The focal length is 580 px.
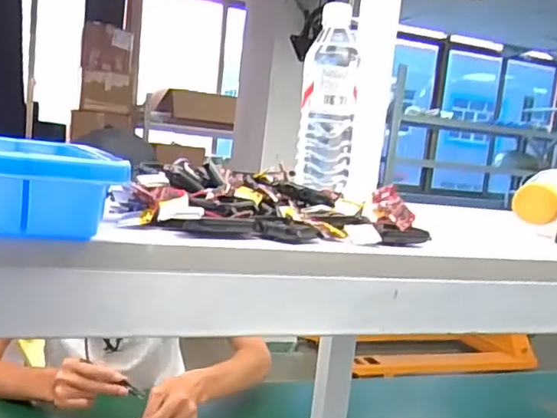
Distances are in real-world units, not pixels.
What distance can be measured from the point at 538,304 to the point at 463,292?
0.249ft

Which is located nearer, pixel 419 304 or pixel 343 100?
pixel 419 304

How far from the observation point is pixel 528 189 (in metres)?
0.532

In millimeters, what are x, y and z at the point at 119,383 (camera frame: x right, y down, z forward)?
(-242, 266, 865)

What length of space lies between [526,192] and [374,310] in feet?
0.750

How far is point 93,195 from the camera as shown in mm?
297

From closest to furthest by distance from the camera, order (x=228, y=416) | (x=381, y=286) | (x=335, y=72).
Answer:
(x=381, y=286) → (x=335, y=72) → (x=228, y=416)

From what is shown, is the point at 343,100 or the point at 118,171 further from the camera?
the point at 343,100

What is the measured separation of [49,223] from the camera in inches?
11.35

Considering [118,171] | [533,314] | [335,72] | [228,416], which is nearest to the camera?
[118,171]

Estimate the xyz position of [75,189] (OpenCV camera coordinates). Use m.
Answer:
(-0.104, -0.010, 0.291)

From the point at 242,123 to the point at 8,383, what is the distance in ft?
6.718

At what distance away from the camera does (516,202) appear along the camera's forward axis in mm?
539

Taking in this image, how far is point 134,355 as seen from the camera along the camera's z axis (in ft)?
3.716

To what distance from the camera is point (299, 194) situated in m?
0.430

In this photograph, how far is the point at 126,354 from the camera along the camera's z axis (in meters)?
1.126

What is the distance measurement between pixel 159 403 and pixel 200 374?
0.090 meters

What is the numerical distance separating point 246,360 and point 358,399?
1.652 metres

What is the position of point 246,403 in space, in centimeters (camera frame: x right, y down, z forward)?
(-6.3, 37.3, 110.4)

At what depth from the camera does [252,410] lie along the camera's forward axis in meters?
1.105

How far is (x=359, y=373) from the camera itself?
2587 mm

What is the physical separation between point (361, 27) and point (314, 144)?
256mm

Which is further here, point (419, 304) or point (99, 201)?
point (419, 304)
